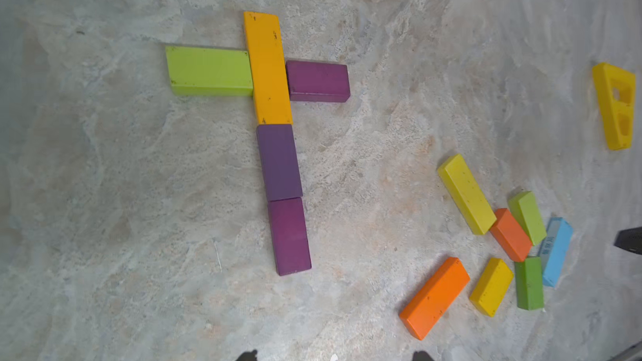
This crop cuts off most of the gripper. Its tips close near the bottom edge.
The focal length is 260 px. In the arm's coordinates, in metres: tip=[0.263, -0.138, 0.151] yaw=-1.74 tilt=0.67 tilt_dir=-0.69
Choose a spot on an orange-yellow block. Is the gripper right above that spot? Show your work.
Orange-yellow block: at (442, 288)
Going straight down, the gripper lands at: (277, 291)
Offset right in the image: about 0.164 m
Offset up in the image: about -0.006 m
Image right, in the arm's axes = (cos(yaw), sin(yaw)) = (cos(-1.74), sin(-1.74)) = (-0.168, -0.986)
Image up, in the arm's axes = (-sin(yaw), cos(yaw)) = (0.986, -0.168)
Move = offset right * image right + offset up * image up = 0.164 * (-0.168, -0.986) + (-0.006) * (0.986, -0.168) = (-0.033, -0.161) m
Target = tip + move = (0.263, -0.138) + (-0.033, -0.161) = (0.230, -0.299) m
Distance to move = sqrt((-0.033)^2 + (-0.161)^2) = 0.164 m
Lined up (within 0.02 m)? 0.164 >= 0.02, so no
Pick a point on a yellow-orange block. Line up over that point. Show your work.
Yellow-orange block: at (262, 24)
Going straight down, the gripper lands at: (277, 291)
Offset right in the image: about -0.019 m
Offset up in the image: about 0.209 m
Image right, in the arm's axes = (cos(yaw), sin(yaw)) = (cos(-1.74), sin(-1.74)) = (-0.168, -0.986)
Image up, in the arm's axes = (-sin(yaw), cos(yaw)) = (0.986, -0.168)
Move = offset right * image right + offset up * image up = -0.019 * (-0.168, -0.986) + 0.209 * (0.986, -0.168) = (0.209, -0.016) m
Target = tip + move = (0.263, -0.138) + (0.209, -0.016) = (0.472, -0.154) m
Distance to move = sqrt(0.209^2 + (-0.016)^2) = 0.210 m
Lined up before the move (within 0.02 m)? 0.210 >= 0.02, so no
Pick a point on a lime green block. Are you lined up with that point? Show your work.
Lime green block: at (207, 71)
Going straight down, the gripper lands at: (277, 291)
Offset right in the image: about -0.059 m
Offset up in the image: about 0.162 m
Image right, in the arm's axes = (cos(yaw), sin(yaw)) = (cos(-1.74), sin(-1.74)) = (-0.168, -0.986)
Image up, in the arm's axes = (-sin(yaw), cos(yaw)) = (0.986, -0.168)
Move = offset right * image right + offset up * image up = -0.059 * (-0.168, -0.986) + 0.162 * (0.986, -0.168) = (0.170, 0.031) m
Target = tip + move = (0.263, -0.138) + (0.170, 0.031) = (0.433, -0.107) m
Distance to move = sqrt(0.170^2 + 0.031^2) = 0.173 m
Lined up (within 0.02 m)? 0.173 >= 0.02, so no
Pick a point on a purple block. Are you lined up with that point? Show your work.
Purple block: at (317, 81)
Going straight down, the gripper lands at: (277, 291)
Offset right in the image: about 0.029 m
Offset up in the image: about 0.173 m
Image right, in the arm's axes = (cos(yaw), sin(yaw)) = (cos(-1.74), sin(-1.74)) = (-0.168, -0.986)
Image up, in the arm's axes = (-sin(yaw), cos(yaw)) = (0.986, -0.168)
Move = offset right * image right + offset up * image up = 0.029 * (-0.168, -0.986) + 0.173 * (0.986, -0.168) = (0.166, -0.058) m
Target = tip + move = (0.263, -0.138) + (0.166, -0.058) = (0.429, -0.196) m
Distance to move = sqrt(0.166^2 + (-0.058)^2) = 0.176 m
Lined up (within 0.02 m)? 0.176 >= 0.02, so no
